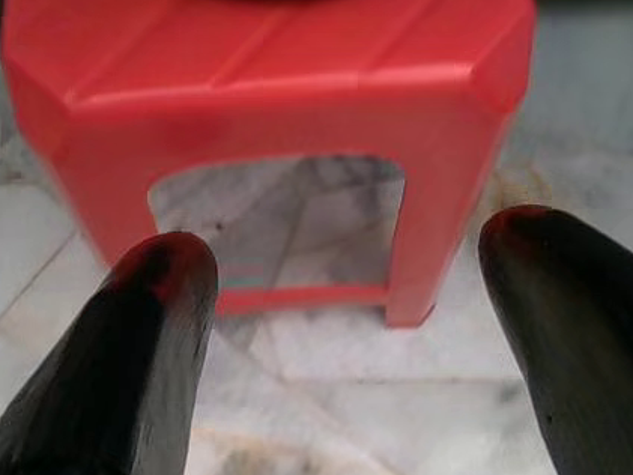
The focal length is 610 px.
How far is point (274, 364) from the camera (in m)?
0.679
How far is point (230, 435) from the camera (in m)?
0.662
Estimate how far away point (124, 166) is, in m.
0.308
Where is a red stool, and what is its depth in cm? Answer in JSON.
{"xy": [148, 77], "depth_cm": 27.9}
